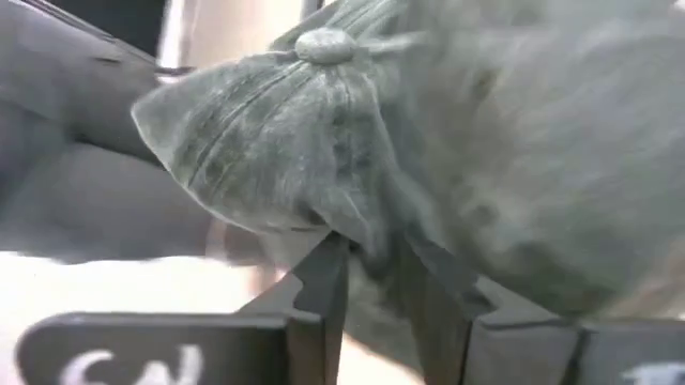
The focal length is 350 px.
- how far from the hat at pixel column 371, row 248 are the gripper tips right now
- Roughly 0.008 metres.
